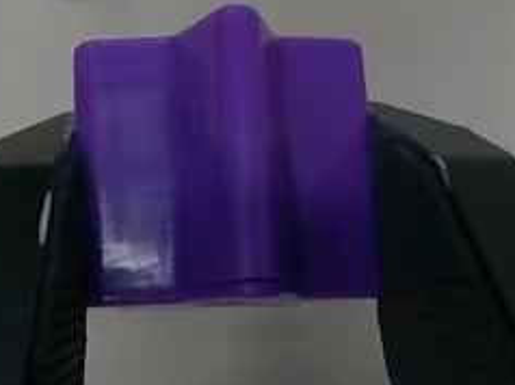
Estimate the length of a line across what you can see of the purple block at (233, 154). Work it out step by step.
True size: about 2.9 cm
Edges: (85, 163), (368, 147)
Size in pixels = sqrt((368 - 85)^2 + (163 - 147)^2) = 283 px
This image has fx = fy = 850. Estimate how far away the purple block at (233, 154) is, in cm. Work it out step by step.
Distance = focal length * true size / size in pixels = 850 * 2.9 / 283 = 8.7 cm
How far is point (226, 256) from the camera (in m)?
0.079
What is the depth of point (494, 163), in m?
0.075
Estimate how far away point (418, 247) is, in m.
0.076
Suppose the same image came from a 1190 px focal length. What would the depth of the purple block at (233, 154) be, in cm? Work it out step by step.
Distance = focal length * true size / size in pixels = 1190 * 2.9 / 283 = 12.2 cm
